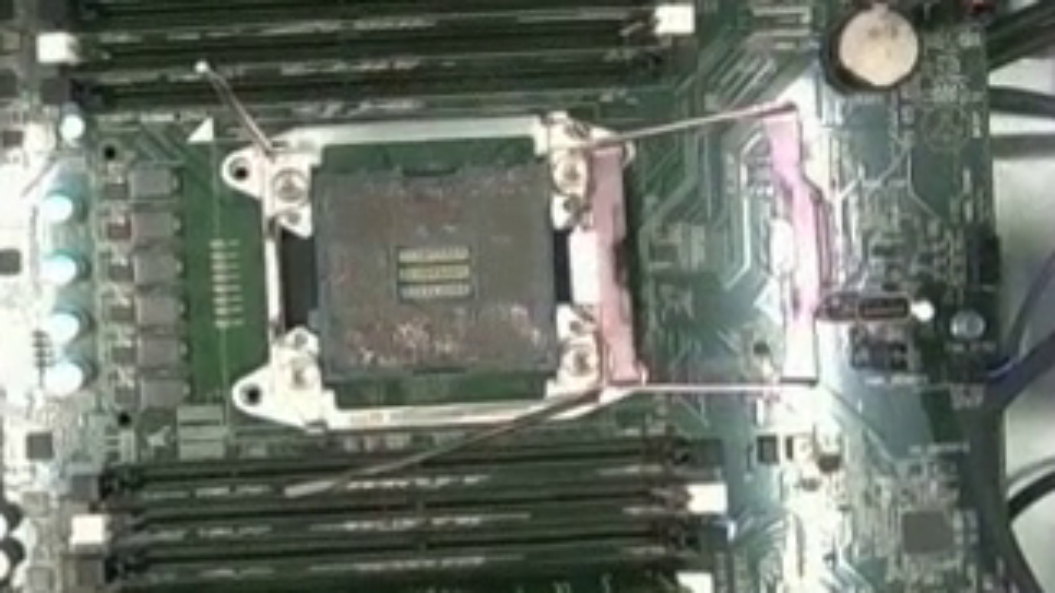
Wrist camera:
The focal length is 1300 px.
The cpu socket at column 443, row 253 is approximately 87 millimetres in width.
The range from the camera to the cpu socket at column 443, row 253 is 324 millimetres.
